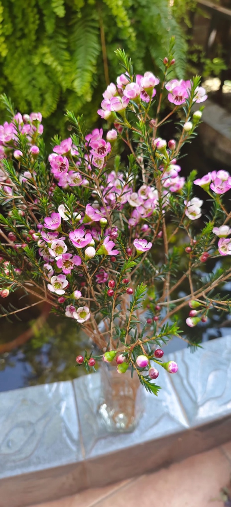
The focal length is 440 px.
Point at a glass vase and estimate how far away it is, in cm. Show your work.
Pixel: (119, 399)
Edge pixels: (114, 361), (125, 432)
Apparent span = √((125 - 114)² + (432 - 361)²) = 72 px
Physical span ≈ 12.0 cm
Depth = focal length × physical span / apparent span = 440 × 12.0 / 72 = 73.3 cm
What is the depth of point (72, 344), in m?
0.937
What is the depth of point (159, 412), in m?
0.758
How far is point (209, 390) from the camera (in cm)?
78.7
